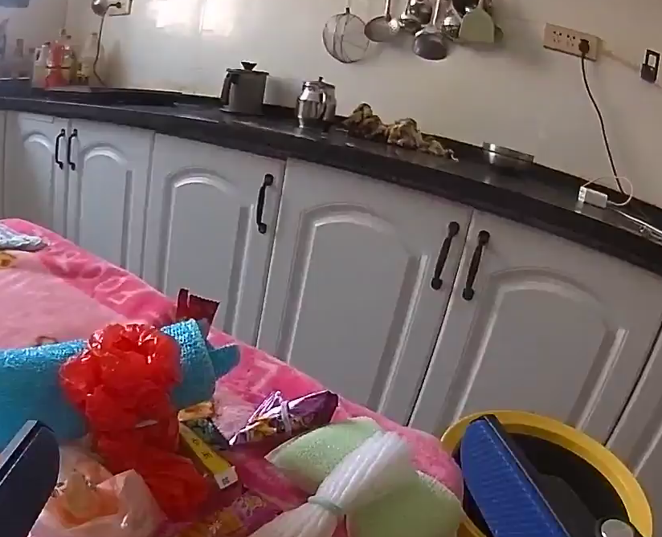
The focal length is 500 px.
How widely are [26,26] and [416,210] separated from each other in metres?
2.094

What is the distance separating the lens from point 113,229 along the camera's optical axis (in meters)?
1.305

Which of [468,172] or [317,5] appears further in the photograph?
[317,5]

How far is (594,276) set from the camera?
76.6 centimetres

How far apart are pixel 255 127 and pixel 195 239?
1.050ft

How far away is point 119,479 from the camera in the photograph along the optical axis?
0.223m

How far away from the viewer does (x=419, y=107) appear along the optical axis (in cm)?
140.1

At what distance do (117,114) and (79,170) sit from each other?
26.1 centimetres

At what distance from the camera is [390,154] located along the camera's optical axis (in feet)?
3.144

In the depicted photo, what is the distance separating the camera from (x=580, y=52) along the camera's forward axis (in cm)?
115.1

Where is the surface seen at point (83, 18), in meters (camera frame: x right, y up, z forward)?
(-1.125, 1.225, 1.936)

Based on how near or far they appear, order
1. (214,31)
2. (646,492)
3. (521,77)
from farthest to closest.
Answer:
1. (214,31)
2. (521,77)
3. (646,492)

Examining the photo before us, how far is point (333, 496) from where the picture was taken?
26.0 cm

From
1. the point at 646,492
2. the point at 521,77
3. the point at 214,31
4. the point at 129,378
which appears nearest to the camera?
the point at 129,378

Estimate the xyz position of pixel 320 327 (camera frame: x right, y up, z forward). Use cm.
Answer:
(-2.2, -12.4, 105.0)

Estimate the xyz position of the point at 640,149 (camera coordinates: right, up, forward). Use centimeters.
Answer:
(85.3, 32.5, 112.8)

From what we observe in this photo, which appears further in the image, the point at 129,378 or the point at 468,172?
the point at 468,172

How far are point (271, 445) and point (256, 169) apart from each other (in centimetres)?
76.8

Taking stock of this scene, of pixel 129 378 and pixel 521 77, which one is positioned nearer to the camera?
pixel 129 378

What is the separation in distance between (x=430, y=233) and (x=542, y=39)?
0.773 meters

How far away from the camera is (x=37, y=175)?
4.733 feet

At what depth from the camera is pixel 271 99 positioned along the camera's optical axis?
1.616 metres

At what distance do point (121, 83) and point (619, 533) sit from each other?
7.420 feet
